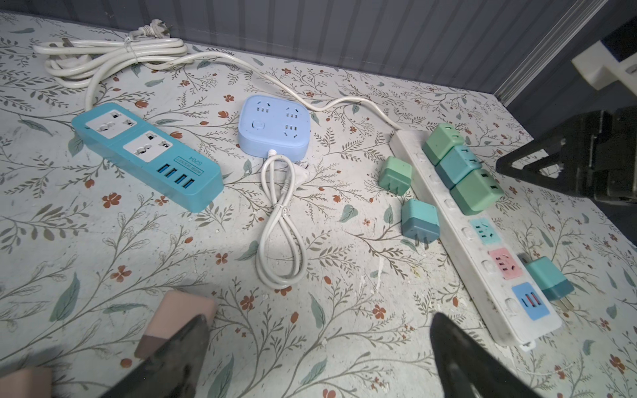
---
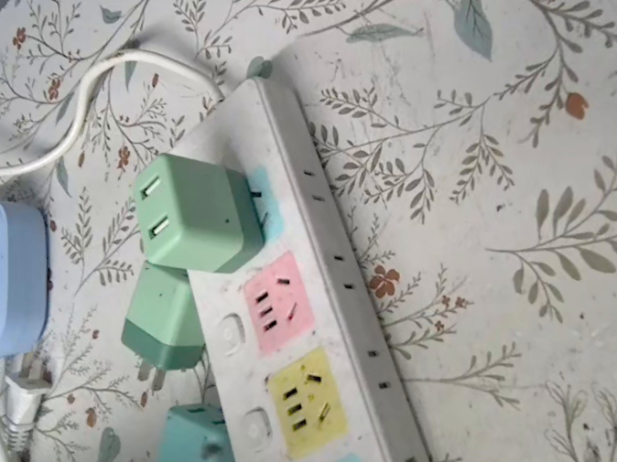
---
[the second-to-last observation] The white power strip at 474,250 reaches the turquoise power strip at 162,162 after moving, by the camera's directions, 357 mm to the left, 96 mm up and 38 mm back.
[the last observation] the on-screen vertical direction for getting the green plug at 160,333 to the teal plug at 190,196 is up
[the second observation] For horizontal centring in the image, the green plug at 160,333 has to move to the right.
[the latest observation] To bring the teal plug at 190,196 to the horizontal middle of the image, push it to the right.
